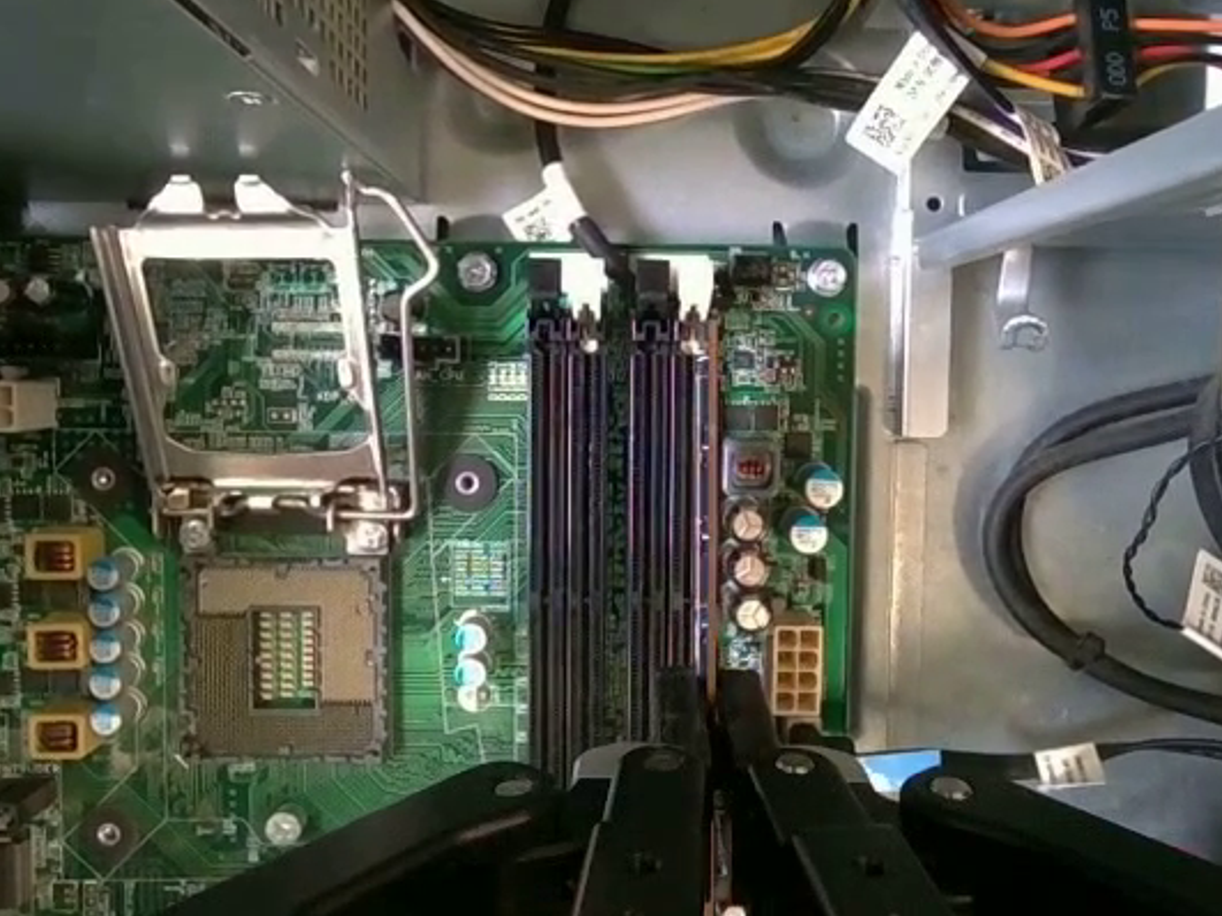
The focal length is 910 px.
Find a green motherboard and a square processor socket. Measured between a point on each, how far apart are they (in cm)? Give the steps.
Green motherboard: pixel (141, 716), depth ≈ 18.7 cm
Square processor socket: pixel (284, 636), depth ≈ 18.7 cm
Offset across the image ≈ 3.5 cm
Depth offset = 18.7 − 18.7 = 0.0 cm
Straight-line distance = √(offset across the image² + depth offset²) = √(3.5² + 0.0²) = 3.5 cm
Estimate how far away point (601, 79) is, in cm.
18.1
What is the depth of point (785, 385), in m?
0.189
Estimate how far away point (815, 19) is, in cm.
18.0
